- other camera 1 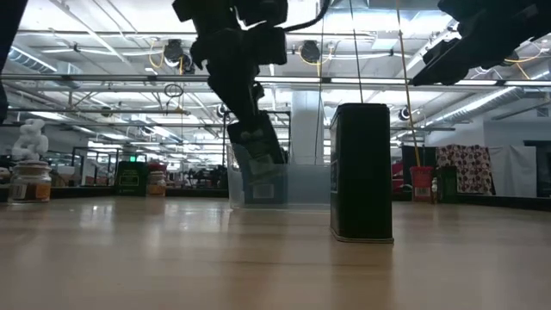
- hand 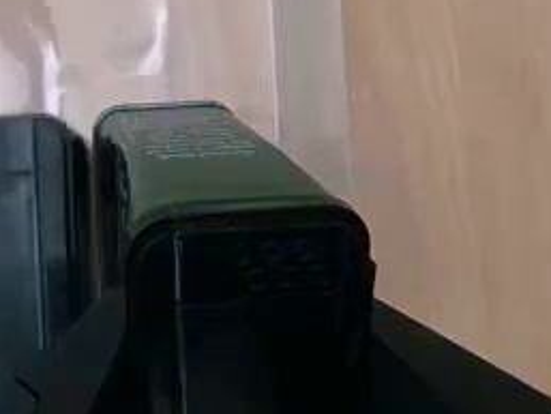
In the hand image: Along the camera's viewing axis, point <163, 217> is 7.9 cm out.
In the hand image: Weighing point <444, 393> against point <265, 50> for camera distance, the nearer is point <444, 393>.
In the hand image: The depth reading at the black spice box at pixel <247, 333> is 8.3 cm.
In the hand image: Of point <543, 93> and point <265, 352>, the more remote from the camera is point <543, 93>.
